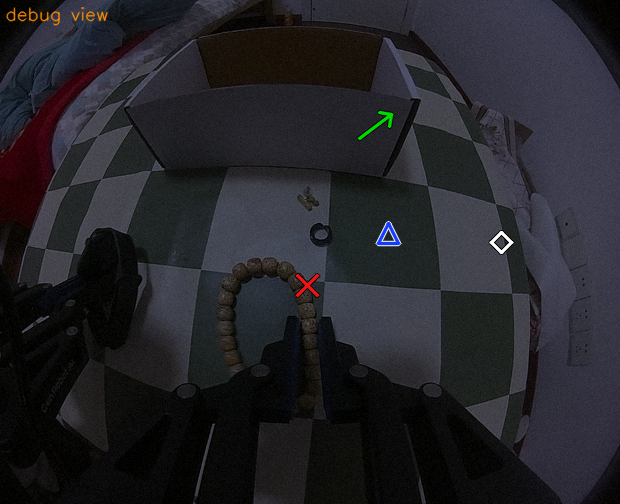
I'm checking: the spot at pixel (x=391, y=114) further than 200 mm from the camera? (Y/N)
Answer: N.
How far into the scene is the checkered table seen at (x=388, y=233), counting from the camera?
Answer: ~148 mm.
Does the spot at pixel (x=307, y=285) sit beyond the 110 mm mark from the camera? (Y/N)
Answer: Y.
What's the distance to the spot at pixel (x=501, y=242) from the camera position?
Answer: ~150 mm.
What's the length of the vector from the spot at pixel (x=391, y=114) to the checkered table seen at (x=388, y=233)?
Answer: ~75 mm.
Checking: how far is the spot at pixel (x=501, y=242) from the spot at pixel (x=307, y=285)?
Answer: ~164 mm.
